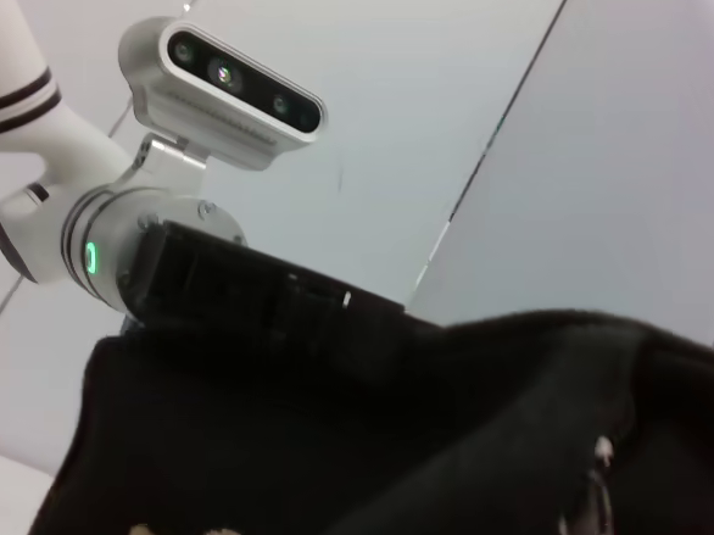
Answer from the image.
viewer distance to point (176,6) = 29.3in.
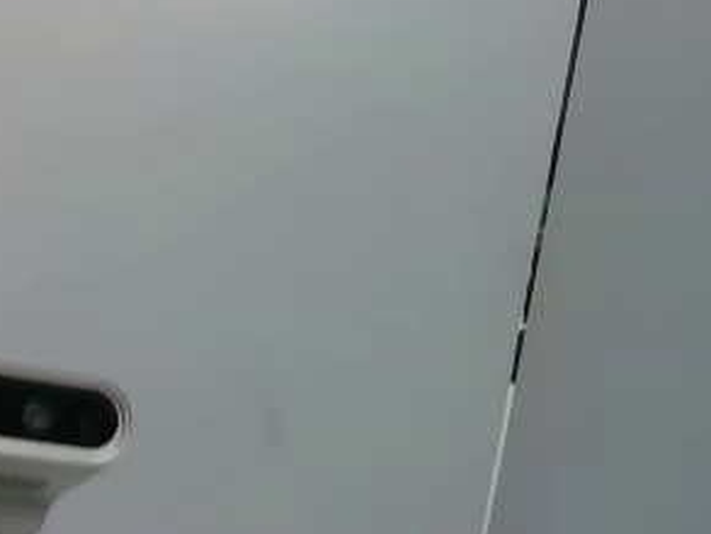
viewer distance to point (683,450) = 31.7in.
